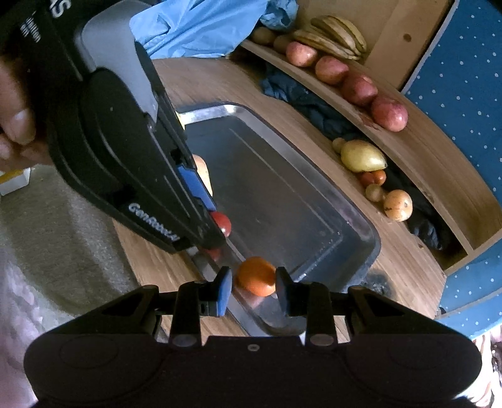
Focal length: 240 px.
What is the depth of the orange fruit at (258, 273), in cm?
18.0
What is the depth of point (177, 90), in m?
0.34
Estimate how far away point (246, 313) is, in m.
0.16
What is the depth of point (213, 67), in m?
0.45
